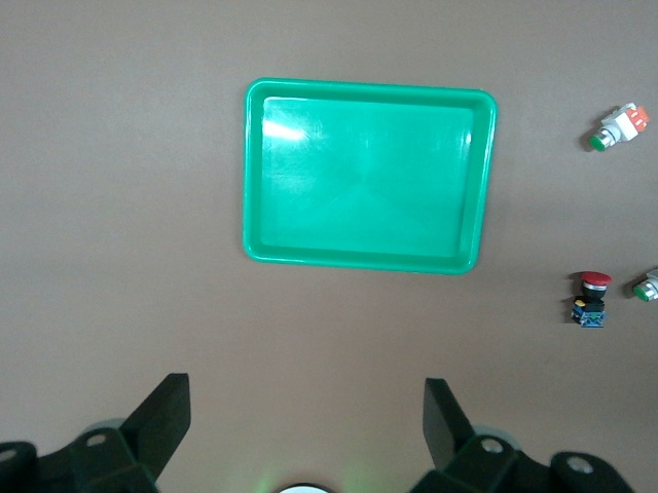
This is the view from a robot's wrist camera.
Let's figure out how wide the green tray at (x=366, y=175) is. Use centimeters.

33.4 centimeters

